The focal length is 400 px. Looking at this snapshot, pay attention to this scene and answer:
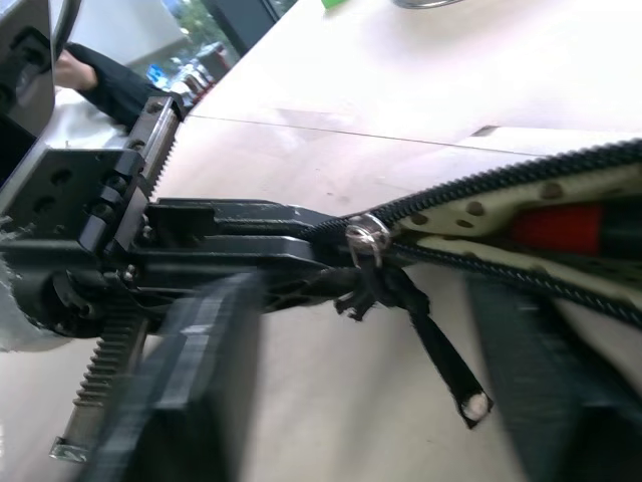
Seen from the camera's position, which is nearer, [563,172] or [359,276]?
[563,172]

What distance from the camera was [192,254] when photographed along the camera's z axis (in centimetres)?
11.0

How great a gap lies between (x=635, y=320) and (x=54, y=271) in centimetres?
13.2

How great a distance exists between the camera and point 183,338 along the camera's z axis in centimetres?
6.6

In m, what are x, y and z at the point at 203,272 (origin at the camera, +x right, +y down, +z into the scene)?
(-0.031, 0.009, 0.109)

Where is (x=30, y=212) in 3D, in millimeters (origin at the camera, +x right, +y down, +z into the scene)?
(-79, -8, 108)

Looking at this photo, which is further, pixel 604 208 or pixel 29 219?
pixel 29 219

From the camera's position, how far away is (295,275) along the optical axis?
0.105m

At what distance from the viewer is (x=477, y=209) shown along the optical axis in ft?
0.257

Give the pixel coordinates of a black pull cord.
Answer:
[433, 346]

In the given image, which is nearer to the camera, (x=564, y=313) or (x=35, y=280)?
(x=564, y=313)

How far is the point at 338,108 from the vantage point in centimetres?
33.6

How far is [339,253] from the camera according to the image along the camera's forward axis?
10.8 centimetres

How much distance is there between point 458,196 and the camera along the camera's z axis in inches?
3.09

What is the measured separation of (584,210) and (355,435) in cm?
12.2

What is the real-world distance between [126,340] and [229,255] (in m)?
0.042

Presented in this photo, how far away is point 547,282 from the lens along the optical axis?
72 millimetres
